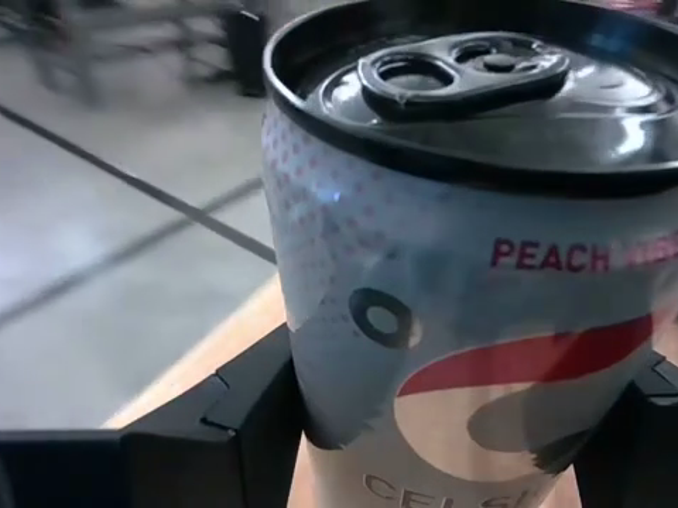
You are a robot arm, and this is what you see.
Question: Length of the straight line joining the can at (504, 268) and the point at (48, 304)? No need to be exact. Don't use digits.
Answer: one hundred eighty-nine centimetres

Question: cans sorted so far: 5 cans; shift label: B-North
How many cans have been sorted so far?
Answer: 5 cans

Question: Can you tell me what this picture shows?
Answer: A close-up of a peach-flavoured drink can with a black rim between dark gripper fingers, with a grey floor blurred in the background.

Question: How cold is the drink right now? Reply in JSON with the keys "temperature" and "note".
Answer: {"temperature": null, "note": "The temperature can't be told from a photo."}

